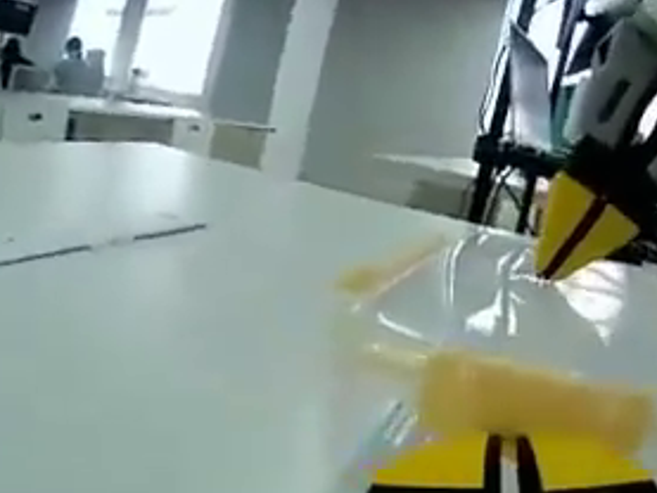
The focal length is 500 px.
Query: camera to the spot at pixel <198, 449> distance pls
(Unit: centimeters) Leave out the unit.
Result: 20.0
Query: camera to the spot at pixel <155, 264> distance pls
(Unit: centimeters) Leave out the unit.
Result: 41.3
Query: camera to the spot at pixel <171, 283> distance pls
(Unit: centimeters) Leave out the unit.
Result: 38.1
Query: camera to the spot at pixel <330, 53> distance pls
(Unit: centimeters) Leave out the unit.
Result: 547.1
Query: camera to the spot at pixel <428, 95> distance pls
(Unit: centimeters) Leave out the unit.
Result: 503.9
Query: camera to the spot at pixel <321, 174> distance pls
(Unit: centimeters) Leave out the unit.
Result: 564.6
